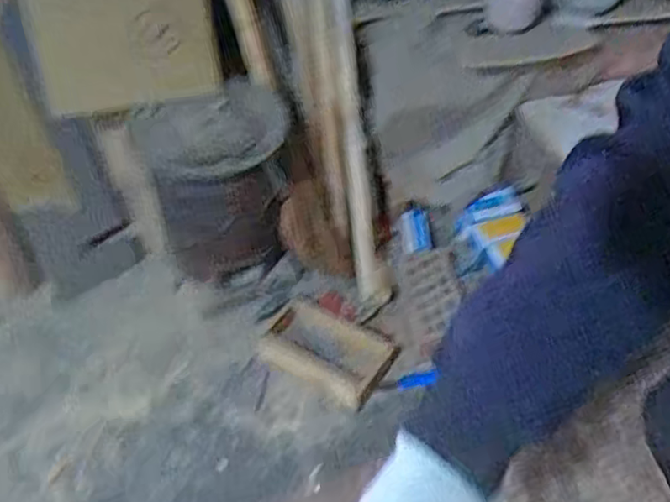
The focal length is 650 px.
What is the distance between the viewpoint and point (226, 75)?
121.1 cm

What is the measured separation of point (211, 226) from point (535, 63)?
2.564 feet

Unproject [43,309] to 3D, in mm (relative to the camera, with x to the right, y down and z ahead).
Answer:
(-669, 134, 1474)

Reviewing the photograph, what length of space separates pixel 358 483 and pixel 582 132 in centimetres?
93.4

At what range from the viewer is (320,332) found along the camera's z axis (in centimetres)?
135.9

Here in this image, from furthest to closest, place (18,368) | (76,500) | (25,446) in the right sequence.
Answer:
(18,368) > (25,446) > (76,500)

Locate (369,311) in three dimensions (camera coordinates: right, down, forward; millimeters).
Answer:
(75, 132, 1407)

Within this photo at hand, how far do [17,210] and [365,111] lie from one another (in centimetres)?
86.0

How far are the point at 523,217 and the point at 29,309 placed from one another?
3.835ft

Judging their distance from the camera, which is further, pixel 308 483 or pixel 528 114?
pixel 528 114

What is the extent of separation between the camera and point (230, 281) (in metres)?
1.424

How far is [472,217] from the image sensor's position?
151.3 centimetres

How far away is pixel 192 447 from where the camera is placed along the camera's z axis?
4.017ft

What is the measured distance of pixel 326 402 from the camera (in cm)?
124.9

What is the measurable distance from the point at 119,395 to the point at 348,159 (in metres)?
0.700

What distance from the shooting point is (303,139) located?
1.308m

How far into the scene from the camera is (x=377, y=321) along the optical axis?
1403 millimetres

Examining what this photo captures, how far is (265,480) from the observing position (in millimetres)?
1186

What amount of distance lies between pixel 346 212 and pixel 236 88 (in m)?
0.418

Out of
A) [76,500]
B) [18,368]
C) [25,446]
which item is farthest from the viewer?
[18,368]

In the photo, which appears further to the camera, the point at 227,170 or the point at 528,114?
the point at 528,114

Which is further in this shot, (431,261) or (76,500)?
(431,261)

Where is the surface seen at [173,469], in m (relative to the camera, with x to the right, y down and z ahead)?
(-0.300, 0.407, 1.199)
